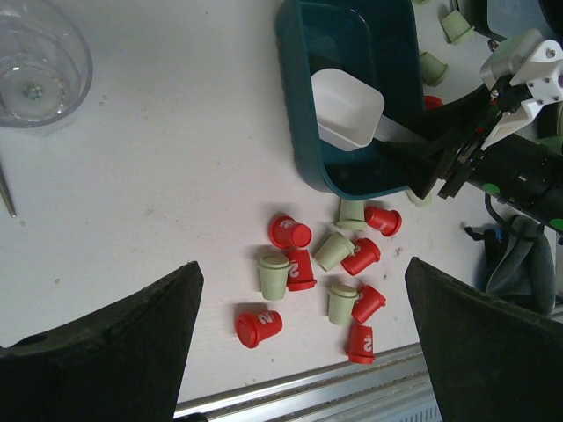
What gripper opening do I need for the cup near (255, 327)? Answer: 0.028 m
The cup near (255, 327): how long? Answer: 0.049 m
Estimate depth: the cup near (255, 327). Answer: 0.349 m
